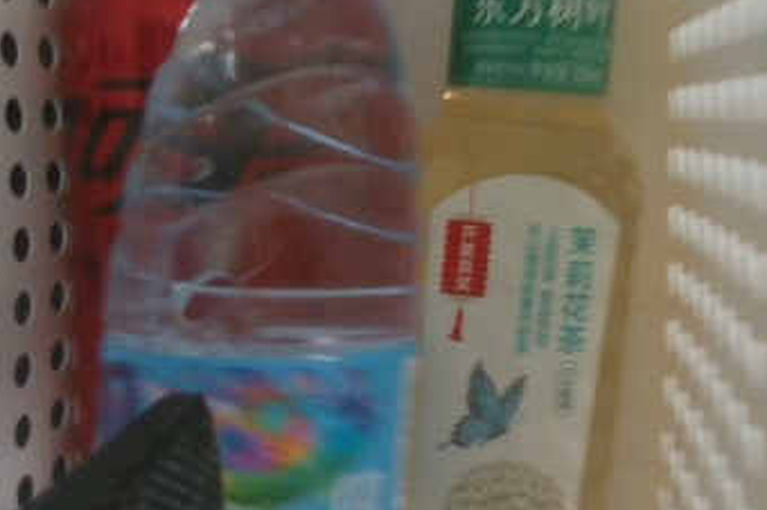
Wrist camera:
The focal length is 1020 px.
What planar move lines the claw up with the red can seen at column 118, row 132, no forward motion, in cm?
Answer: left by 9.5 centimeters, up by 0.0 centimeters
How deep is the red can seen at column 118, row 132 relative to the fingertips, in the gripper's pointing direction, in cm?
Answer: approximately 13.1 centimeters
